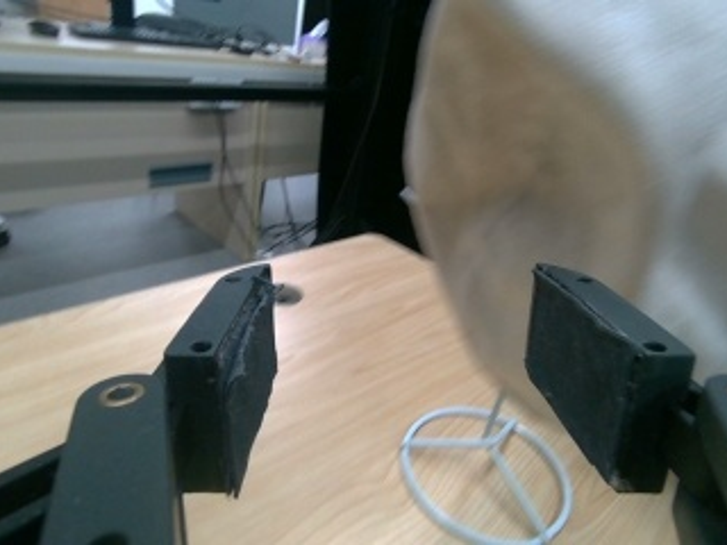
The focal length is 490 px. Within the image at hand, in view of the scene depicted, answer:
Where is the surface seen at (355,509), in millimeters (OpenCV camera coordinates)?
(-6, 171, 355)

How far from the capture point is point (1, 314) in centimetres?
141.2

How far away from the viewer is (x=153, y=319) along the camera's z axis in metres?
0.51

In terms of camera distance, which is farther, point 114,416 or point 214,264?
point 214,264

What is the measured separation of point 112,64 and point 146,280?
0.72 m

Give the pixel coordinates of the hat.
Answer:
[639,146]

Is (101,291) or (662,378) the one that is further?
(101,291)

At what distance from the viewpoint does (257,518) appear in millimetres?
335

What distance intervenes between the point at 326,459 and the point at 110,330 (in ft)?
0.84

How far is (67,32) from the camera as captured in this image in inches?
54.95

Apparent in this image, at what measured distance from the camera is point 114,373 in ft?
1.45

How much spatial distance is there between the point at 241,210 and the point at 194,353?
6.103 feet

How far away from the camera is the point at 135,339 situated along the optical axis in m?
0.48

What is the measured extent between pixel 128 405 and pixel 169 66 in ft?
5.10

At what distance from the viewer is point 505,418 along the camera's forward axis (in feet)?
1.53

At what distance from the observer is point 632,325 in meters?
0.08

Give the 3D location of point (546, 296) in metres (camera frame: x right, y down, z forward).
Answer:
(0.035, 0.005, 0.096)

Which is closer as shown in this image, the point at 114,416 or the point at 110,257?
the point at 114,416
